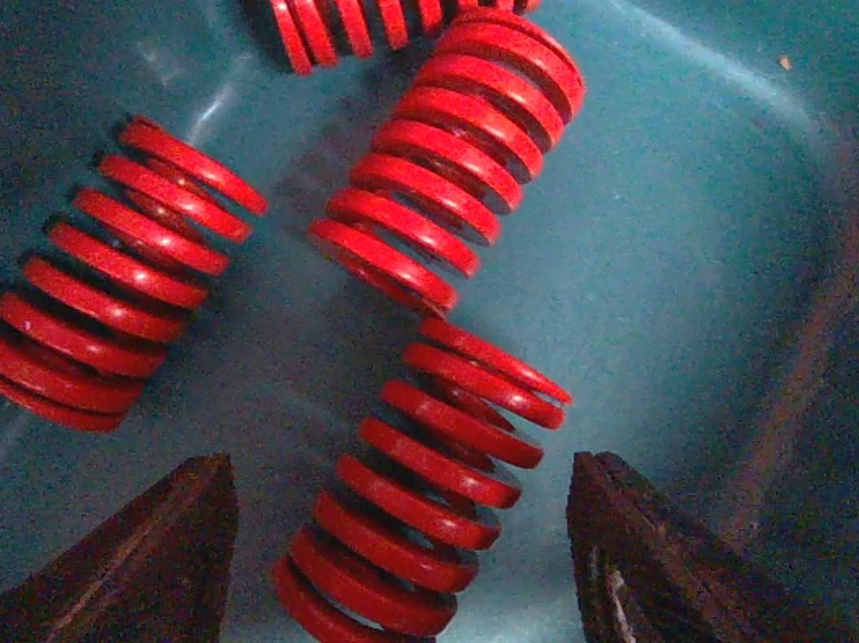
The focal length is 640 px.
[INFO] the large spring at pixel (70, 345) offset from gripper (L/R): 5.4 centimetres to the left
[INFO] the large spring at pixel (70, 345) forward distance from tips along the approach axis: 1.5 centimetres
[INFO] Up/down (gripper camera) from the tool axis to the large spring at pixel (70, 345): up
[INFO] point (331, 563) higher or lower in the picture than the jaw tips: lower
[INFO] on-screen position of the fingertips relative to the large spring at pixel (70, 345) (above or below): below
